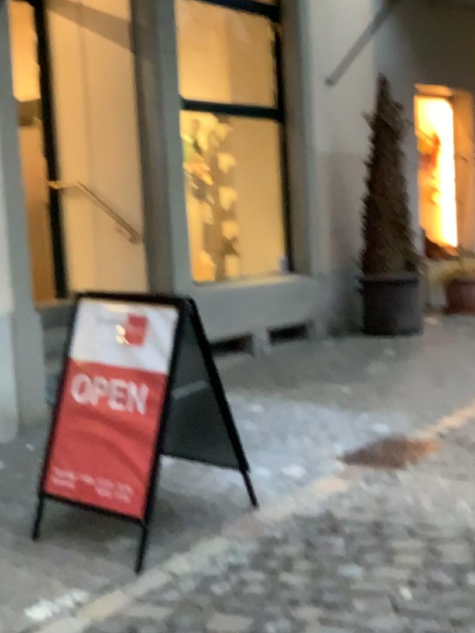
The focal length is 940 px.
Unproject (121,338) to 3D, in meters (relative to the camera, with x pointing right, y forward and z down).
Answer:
(-0.46, 3.78, 0.09)

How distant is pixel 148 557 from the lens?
12.1 feet

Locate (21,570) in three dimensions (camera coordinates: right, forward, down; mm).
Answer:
(-827, 3613, 972)

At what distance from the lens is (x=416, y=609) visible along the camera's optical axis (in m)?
2.97

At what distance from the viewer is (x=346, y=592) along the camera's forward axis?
10.5ft

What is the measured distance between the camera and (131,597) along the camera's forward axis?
3336mm

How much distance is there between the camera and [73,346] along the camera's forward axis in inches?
155

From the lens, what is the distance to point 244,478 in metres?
4.27

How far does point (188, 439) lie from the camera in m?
4.07

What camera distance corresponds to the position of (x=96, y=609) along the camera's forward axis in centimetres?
325

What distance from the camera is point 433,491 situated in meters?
4.13
